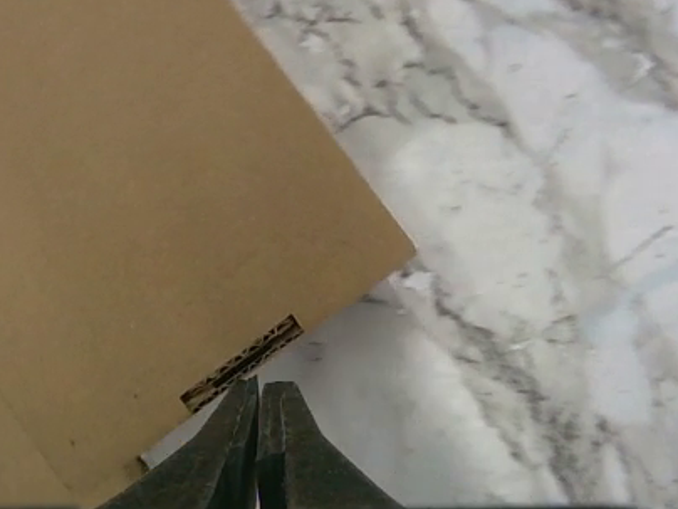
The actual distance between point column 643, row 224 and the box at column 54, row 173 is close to 162mm.
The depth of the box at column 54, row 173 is 145mm.
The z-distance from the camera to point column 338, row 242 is 146mm.
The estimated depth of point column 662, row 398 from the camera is 195mm.
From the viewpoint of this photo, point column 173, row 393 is 139mm away.
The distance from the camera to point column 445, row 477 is 191mm.
